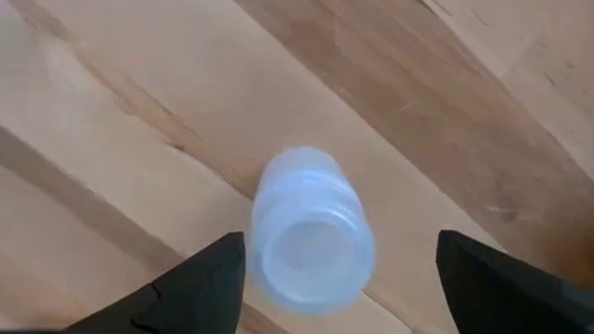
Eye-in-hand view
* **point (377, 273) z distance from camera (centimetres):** 17
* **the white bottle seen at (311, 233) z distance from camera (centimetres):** 10
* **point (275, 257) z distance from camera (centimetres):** 10
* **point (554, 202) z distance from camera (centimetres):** 16
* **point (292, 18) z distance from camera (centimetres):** 14
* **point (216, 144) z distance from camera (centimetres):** 15
